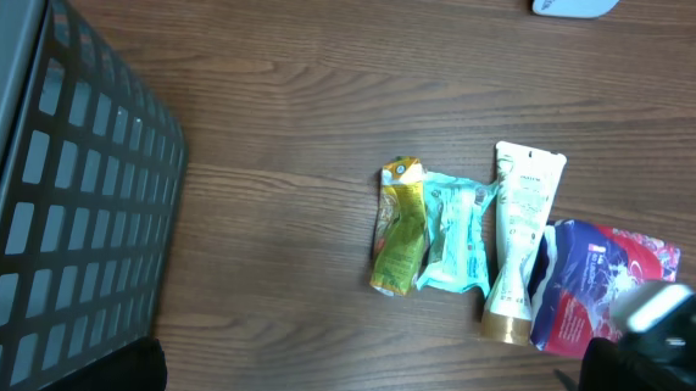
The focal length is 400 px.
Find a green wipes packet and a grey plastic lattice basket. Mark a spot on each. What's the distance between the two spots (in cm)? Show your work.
Green wipes packet: at (457, 199), depth: about 40.4 cm
Grey plastic lattice basket: at (81, 151), depth: about 22.9 cm
Difference in the image plane: about 26.1 cm
Depth difference = 40.4 - 22.9 = 17.5 cm
Distance = sqrt(difference in the image plane^2 + depth difference^2) = sqrt(26.1^2 + 17.5^2) = 31.4 cm
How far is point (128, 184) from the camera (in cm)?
29.1
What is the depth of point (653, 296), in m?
0.235
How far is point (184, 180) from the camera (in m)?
0.433
